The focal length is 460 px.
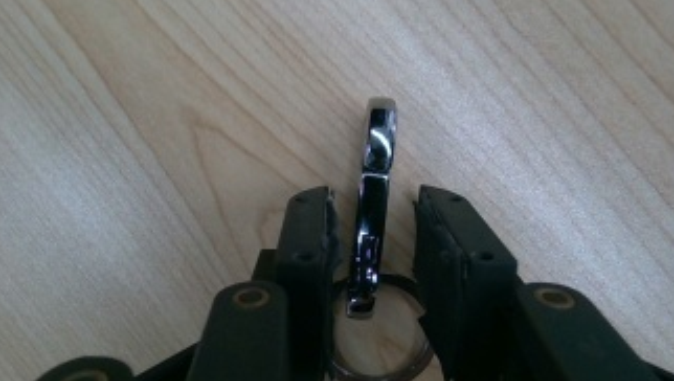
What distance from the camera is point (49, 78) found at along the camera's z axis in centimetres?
11.5

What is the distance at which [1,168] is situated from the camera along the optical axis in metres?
0.12

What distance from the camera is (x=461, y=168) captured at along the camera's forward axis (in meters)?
0.11

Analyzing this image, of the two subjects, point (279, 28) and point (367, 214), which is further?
point (279, 28)

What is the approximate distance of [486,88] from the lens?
112 millimetres

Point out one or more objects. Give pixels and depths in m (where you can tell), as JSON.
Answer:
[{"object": "shiny metal snap clasp", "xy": [375, 137], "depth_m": 0.092}, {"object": "dark key ring", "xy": [392, 373]}]

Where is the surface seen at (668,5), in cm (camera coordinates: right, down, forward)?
(8.1, -4.5, 11.1)

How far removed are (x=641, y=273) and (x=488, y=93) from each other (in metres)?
0.06

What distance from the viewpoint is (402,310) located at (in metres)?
0.11

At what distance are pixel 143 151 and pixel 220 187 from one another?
2.2 centimetres

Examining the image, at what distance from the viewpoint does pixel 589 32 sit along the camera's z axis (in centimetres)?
11.1

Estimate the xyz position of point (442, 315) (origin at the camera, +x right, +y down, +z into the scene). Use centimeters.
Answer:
(1.9, 2.2, 8.0)

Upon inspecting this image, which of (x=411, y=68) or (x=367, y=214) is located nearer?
(x=367, y=214)

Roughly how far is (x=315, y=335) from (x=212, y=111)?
65 millimetres

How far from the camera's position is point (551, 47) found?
112 mm

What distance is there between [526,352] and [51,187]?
4.47 inches

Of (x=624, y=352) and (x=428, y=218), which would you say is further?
(x=428, y=218)

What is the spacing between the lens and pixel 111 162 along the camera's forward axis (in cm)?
11.4
